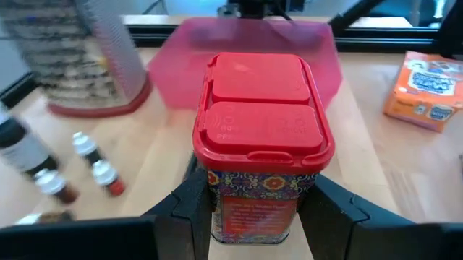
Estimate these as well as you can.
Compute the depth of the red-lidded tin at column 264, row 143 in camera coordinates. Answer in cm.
Approximately 6.7 centimetres
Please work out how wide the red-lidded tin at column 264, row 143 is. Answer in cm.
Approximately 4.2 centimetres
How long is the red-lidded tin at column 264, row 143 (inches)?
Approximately 3.5 inches
